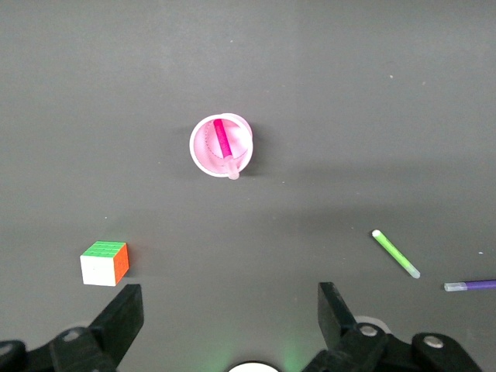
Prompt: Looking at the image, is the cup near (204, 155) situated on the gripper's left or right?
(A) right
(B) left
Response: B

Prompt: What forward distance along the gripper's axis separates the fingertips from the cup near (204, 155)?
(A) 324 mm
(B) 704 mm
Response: A

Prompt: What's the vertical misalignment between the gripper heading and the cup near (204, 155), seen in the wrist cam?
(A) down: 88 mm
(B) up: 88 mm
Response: B

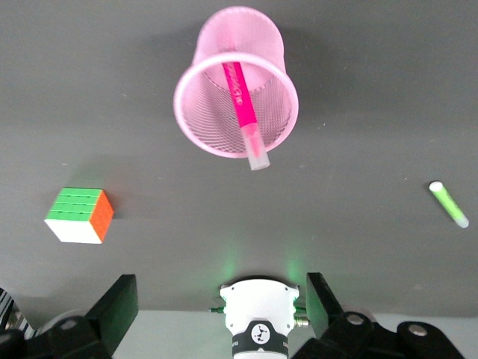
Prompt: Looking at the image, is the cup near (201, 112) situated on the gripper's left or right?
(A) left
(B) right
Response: A

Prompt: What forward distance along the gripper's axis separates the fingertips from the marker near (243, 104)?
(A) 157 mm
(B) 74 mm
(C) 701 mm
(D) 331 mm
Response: B

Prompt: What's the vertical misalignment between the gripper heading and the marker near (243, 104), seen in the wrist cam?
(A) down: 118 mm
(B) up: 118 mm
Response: B

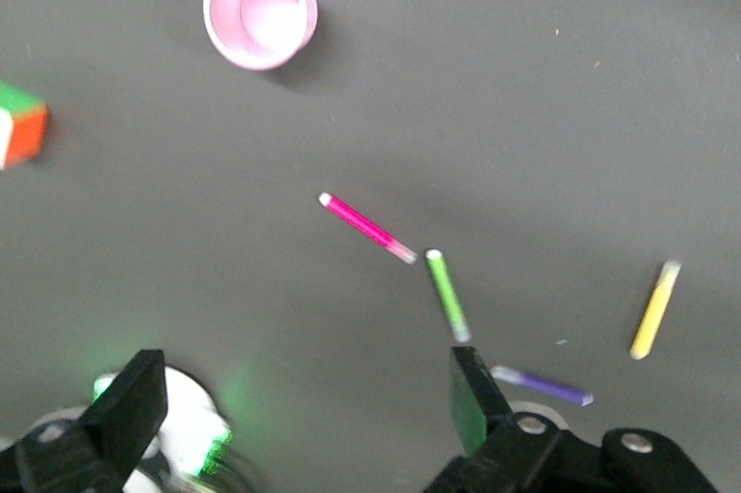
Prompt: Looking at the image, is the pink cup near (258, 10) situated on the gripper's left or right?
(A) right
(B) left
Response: B

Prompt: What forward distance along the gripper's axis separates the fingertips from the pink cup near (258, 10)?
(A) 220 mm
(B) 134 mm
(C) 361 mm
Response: C

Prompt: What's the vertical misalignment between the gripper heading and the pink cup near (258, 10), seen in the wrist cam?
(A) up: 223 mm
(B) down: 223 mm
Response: A

